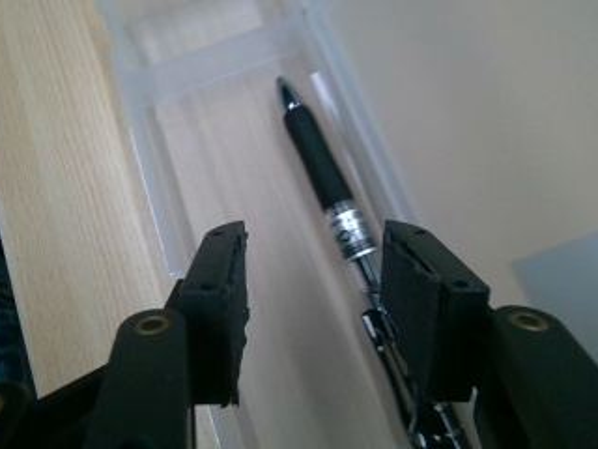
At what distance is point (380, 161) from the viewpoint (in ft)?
0.492

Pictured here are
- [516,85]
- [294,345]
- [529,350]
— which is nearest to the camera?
[529,350]

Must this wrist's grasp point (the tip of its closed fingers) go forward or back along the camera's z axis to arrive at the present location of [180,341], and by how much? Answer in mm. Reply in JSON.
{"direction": "back", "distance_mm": 50}

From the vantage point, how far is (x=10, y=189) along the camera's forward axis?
0.151 m

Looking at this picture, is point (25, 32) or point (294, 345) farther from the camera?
point (25, 32)

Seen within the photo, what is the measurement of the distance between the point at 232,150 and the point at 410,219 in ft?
0.229

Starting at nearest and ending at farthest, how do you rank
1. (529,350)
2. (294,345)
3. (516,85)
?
(529,350)
(294,345)
(516,85)

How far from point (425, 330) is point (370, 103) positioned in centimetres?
10.3

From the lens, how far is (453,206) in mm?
145

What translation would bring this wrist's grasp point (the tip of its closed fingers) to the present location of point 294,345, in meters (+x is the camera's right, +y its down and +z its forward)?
(-0.005, 0.034, 0.023)

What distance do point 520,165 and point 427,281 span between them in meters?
0.096

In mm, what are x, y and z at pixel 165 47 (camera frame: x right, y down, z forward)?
(-55, -73, 165)

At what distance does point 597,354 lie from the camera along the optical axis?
0.132m

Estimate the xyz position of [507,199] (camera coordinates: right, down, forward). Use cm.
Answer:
(7.3, -0.9, 14.5)

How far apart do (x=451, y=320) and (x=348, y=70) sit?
11.7cm

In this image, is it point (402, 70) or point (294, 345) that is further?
point (402, 70)

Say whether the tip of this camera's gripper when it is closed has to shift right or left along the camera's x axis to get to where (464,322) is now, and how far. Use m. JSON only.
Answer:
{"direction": "right", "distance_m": 0.025}

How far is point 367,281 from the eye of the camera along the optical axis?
0.457 ft

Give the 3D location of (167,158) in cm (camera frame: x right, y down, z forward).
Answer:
(-5.0, -2.5, 15.3)

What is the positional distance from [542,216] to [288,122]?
0.094 m

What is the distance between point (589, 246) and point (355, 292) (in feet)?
0.263

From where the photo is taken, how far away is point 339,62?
16.1 cm

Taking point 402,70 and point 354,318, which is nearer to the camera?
point 354,318

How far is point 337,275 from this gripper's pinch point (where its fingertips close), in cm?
3.2

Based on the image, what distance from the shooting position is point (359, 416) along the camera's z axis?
0.130 metres

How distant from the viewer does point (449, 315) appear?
72 mm

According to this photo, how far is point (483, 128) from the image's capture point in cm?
15.2
